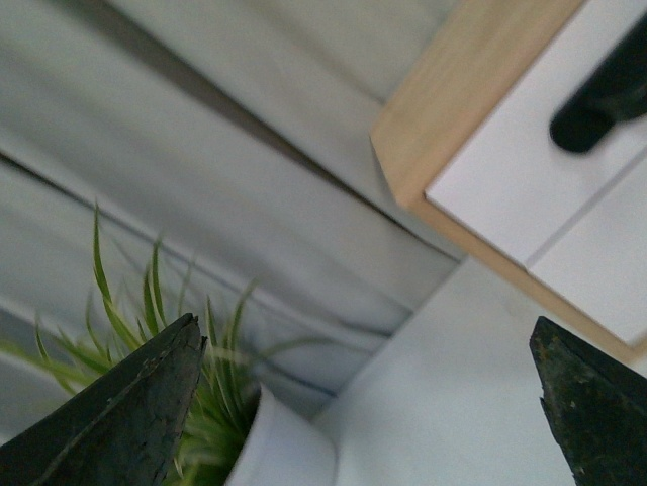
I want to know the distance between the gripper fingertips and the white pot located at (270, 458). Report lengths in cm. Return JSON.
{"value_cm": 42.6}
